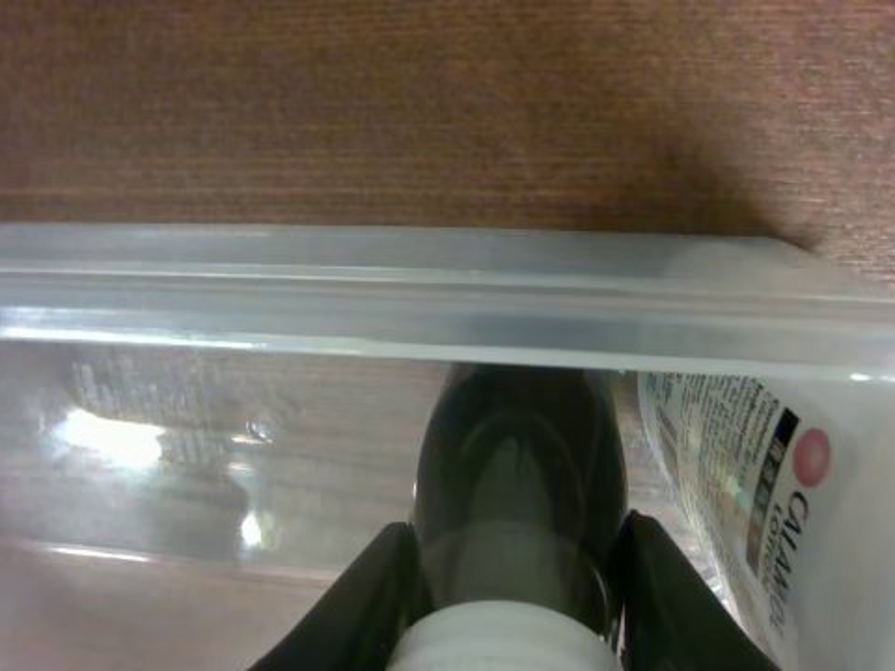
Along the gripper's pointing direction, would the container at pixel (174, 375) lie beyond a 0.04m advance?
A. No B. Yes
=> B
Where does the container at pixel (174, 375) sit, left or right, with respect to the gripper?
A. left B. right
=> A
